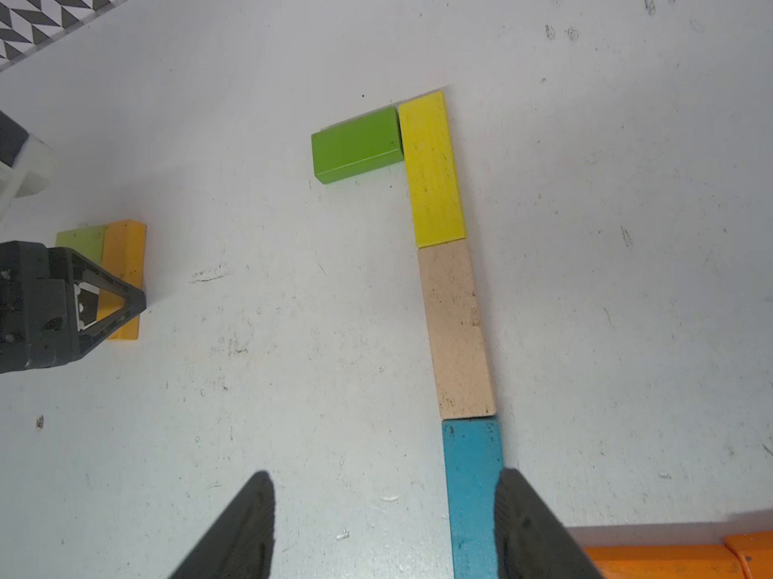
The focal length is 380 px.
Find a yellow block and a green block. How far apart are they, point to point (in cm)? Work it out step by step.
Yellow block: at (431, 168), depth ≈ 22.4 cm
Green block: at (355, 143), depth ≈ 24.0 cm
Offset across the image ≈ 4.8 cm
Depth offset = 24.0 - 22.4 = 1.6 cm
Total distance = sqrt(offset across the image^2 + depth offset^2) = sqrt(4.8^2 + 1.6^2) = 5.1 cm
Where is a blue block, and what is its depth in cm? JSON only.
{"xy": [474, 487], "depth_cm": 18.5}
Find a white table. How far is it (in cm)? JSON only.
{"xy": [673, 217], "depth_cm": 18.7}
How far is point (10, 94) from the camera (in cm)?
42.8
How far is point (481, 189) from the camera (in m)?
0.22
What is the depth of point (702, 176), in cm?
18.7
